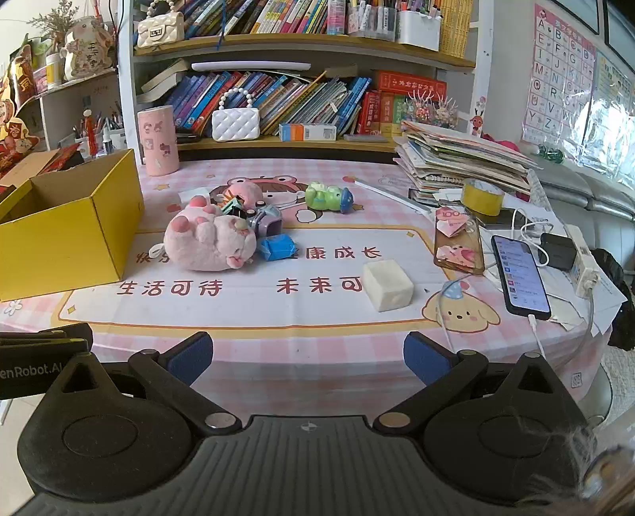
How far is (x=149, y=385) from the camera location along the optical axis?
6.6 cm

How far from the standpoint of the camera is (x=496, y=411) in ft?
0.17

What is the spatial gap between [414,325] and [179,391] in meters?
0.28

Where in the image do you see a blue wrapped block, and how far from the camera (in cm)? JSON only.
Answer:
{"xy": [278, 247], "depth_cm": 36.8}

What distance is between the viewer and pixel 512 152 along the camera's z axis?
53.2 cm

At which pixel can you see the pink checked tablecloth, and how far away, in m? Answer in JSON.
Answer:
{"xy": [310, 317], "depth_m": 0.302}

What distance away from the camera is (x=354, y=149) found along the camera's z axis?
751 mm

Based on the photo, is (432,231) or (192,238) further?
(432,231)

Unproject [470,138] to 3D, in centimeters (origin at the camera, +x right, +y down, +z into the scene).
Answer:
(37.0, -28.5, 55.7)

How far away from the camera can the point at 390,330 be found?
0.29 meters

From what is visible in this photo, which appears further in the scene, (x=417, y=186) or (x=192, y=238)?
(x=417, y=186)

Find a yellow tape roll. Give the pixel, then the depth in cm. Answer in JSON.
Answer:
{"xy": [482, 196], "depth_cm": 47.5}

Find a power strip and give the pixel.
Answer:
[582, 258]

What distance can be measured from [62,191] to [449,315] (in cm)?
65.7

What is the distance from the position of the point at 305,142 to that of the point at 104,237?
0.58 meters

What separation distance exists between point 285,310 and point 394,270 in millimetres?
129

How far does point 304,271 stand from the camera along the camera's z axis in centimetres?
36.1

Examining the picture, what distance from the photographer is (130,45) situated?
0.51 m

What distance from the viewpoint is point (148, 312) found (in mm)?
292

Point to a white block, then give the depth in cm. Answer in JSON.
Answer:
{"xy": [388, 283], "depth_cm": 30.3}

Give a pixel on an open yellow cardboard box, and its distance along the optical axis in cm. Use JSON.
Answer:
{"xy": [68, 238], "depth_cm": 27.2}

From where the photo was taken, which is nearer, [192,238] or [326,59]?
[192,238]

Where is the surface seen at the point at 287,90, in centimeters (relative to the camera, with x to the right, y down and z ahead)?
(-5.6, -47.2, 70.9)
